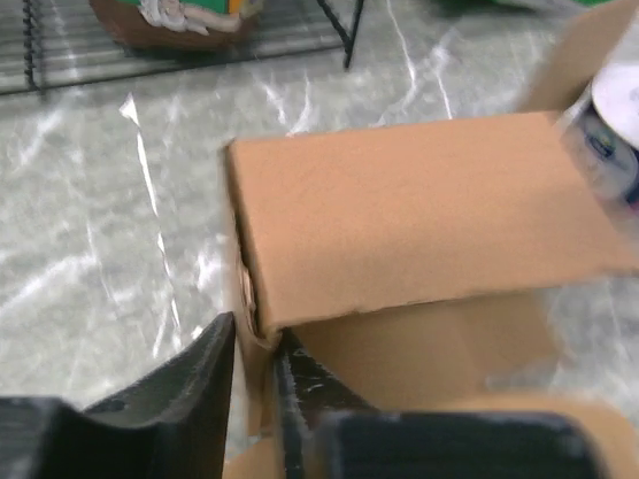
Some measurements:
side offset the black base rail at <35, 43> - 161 mm to the left
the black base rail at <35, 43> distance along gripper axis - 238 mm
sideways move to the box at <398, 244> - 38 mm to the right
